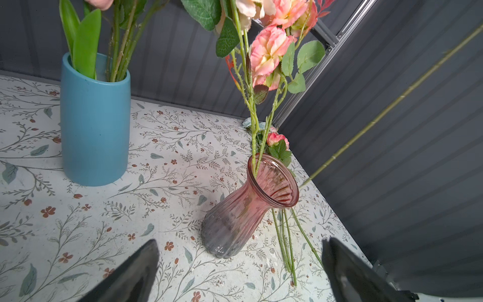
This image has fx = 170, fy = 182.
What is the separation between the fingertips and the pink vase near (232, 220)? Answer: 9 inches
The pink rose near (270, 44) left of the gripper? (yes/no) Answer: no
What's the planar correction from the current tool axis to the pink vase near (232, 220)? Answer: 1 inch left / 6 inches down
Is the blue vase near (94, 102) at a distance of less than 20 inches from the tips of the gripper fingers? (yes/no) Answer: yes
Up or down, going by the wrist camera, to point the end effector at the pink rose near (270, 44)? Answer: up
